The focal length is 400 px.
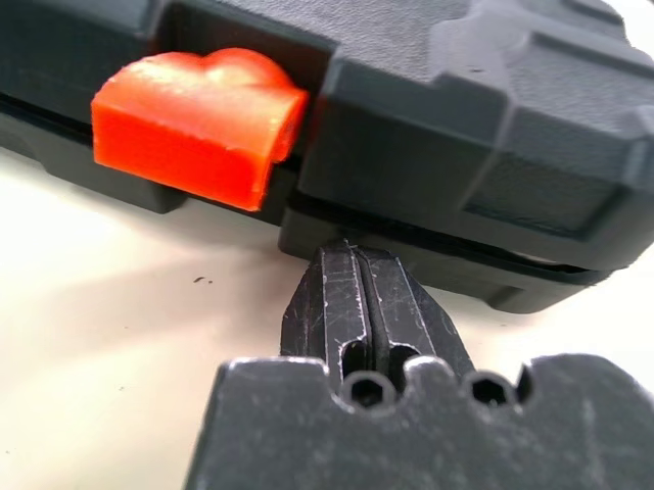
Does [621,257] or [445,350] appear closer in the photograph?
[445,350]

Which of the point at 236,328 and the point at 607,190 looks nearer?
the point at 607,190

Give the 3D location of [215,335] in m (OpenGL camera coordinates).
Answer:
(-0.028, -0.024, -0.102)

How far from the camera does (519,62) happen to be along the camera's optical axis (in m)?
0.082

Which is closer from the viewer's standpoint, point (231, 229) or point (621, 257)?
point (621, 257)

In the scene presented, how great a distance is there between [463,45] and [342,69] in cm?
2.8

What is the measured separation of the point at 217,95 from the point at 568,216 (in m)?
0.075

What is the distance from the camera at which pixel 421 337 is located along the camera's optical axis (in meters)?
0.061

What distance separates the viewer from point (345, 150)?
7.4 centimetres

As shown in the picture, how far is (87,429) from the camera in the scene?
3.38 inches

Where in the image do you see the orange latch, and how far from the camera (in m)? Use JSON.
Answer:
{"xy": [199, 125], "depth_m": 0.061}

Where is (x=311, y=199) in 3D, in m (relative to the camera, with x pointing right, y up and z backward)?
(-0.003, 0.009, -0.090)

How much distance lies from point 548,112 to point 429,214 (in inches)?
1.15

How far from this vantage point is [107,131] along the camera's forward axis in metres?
0.062

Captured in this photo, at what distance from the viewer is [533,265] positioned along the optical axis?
0.096m

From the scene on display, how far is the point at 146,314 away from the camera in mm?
101

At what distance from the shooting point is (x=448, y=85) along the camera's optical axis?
0.073 metres

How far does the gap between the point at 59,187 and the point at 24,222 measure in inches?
0.55
